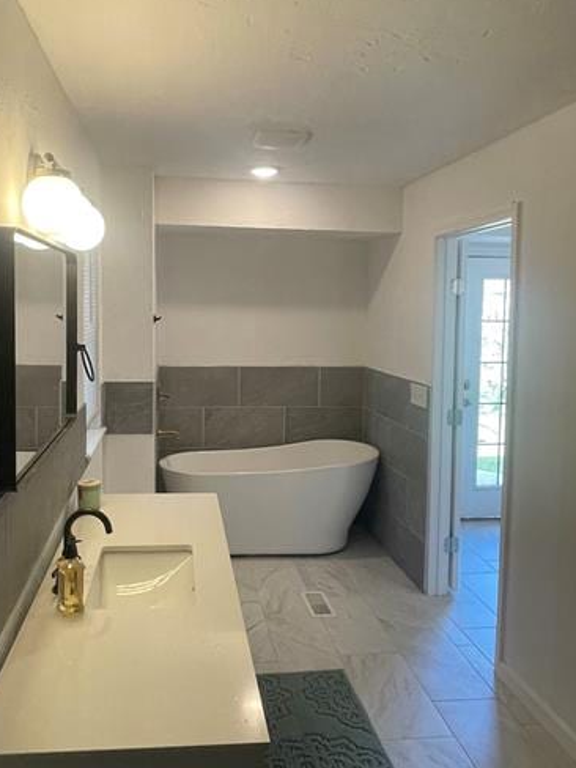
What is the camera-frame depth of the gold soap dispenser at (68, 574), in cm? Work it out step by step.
Edges: (68, 533), (68, 616)
Real size across the line of sight ≈ 21.2 cm
Size in the image = 616 - 533 = 83 px
Focal length ≈ 540 px
Distance from the camera = focal length * real size / size in the image = 540 * 21.2 / 83 = 137.9 cm
